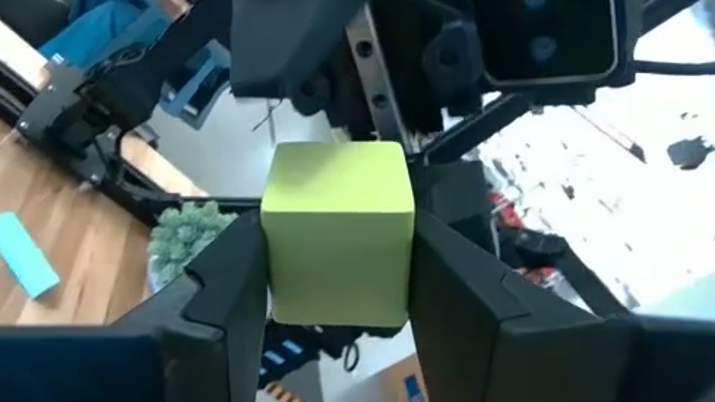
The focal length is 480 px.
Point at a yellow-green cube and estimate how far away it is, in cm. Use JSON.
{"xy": [338, 233], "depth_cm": 9.7}
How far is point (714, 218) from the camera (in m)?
3.151
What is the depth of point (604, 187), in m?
3.429
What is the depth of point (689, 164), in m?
3.203
